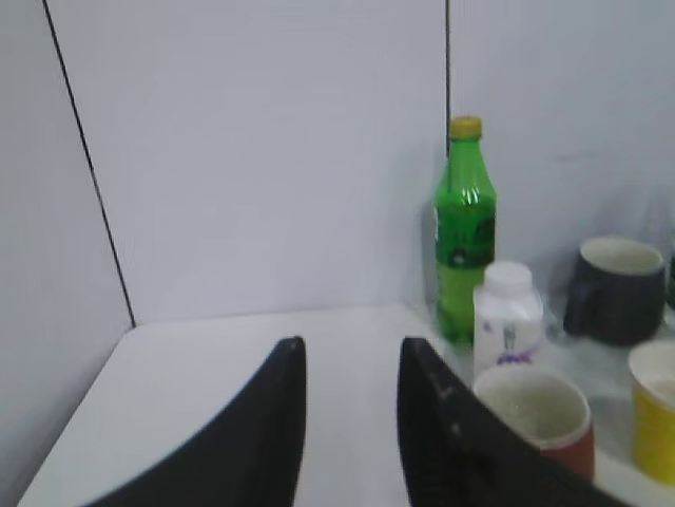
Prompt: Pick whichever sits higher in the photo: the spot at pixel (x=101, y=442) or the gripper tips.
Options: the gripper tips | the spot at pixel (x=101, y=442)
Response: the gripper tips

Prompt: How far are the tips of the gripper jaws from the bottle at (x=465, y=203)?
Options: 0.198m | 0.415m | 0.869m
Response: 0.415m

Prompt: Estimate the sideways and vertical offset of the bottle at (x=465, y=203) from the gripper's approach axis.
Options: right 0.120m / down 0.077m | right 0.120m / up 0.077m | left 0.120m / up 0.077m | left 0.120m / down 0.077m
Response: right 0.120m / down 0.077m

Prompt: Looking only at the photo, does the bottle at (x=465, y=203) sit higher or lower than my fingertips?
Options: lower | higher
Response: higher

